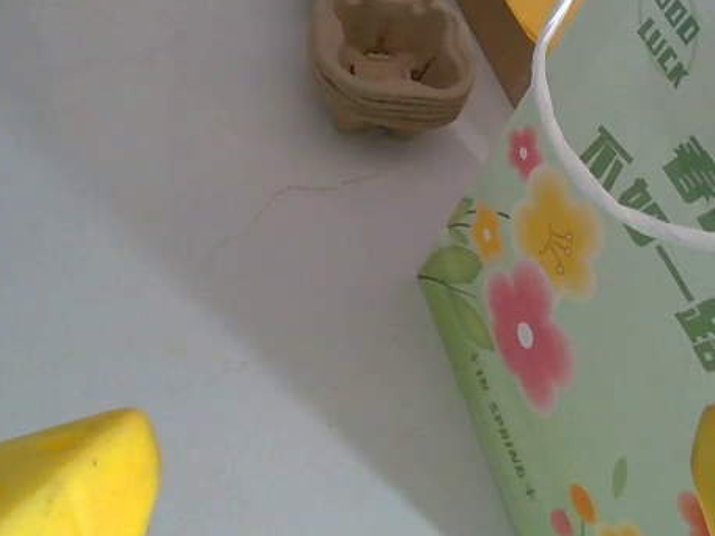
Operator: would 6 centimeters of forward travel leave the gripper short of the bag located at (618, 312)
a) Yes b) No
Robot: a
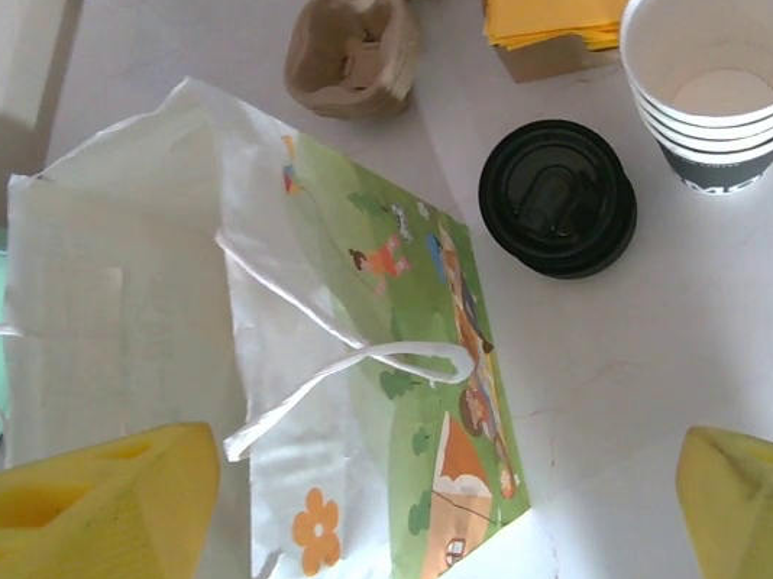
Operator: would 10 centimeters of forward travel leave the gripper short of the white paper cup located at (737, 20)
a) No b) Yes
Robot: b
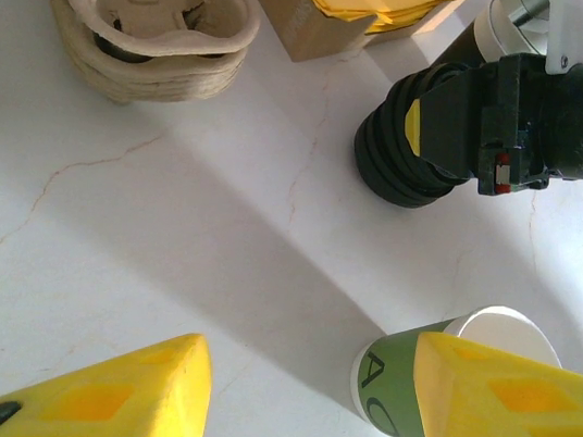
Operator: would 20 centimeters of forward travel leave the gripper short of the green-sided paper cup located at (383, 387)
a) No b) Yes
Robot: a
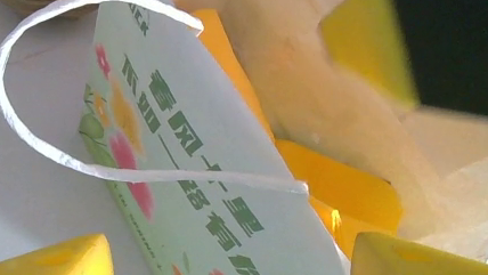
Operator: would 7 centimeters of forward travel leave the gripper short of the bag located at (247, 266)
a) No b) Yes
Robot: b
